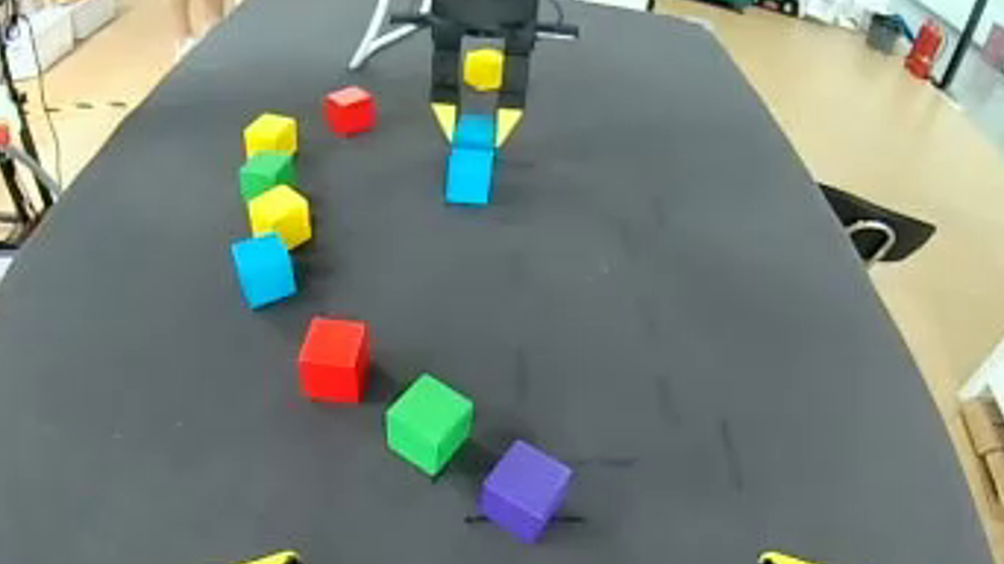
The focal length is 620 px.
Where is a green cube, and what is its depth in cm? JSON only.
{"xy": [427, 424], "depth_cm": 27.7}
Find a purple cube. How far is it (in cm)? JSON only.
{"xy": [524, 492], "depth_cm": 26.3}
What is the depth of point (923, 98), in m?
3.185
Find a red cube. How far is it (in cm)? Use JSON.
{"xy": [336, 353], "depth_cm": 29.5}
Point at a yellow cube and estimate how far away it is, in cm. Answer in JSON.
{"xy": [277, 212], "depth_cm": 36.2}
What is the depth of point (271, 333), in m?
0.335
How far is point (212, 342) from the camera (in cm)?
32.3
